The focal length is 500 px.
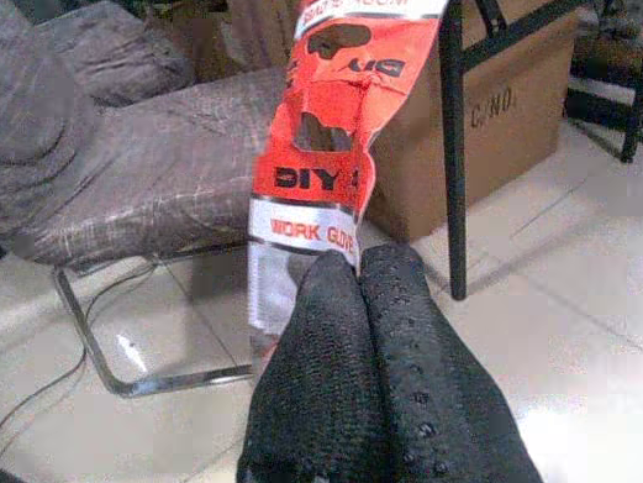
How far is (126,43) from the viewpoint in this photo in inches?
42.38

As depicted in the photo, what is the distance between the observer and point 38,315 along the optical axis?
1.071m

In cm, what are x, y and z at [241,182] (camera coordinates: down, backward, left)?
(-7.3, -62.5, 9.9)

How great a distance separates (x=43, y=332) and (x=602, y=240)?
113.2cm

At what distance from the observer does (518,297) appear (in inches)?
35.85

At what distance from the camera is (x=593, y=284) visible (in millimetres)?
901

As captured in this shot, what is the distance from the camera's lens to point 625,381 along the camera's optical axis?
2.549ft

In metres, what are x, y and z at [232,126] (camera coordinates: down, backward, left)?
(-0.168, -0.737, 0.130)

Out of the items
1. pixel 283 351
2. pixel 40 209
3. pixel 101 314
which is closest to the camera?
pixel 283 351

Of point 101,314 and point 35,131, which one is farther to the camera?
point 101,314

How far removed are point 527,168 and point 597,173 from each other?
0.142 metres

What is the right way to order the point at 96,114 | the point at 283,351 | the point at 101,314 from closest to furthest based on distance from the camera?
1. the point at 283,351
2. the point at 96,114
3. the point at 101,314

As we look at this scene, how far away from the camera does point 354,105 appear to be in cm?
10.8

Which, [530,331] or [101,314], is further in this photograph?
[101,314]

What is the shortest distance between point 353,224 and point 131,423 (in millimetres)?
896

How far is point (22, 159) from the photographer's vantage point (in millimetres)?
652

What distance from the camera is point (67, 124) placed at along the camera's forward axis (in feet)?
2.508

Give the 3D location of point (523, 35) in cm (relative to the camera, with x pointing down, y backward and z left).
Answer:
(-28.2, -68.5, -27.8)

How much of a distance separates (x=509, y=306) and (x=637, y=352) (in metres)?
0.204

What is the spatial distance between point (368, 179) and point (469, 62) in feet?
2.032

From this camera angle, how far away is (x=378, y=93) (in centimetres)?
10.6

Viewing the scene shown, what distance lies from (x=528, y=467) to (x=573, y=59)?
131.8cm

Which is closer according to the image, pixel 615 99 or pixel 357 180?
pixel 357 180
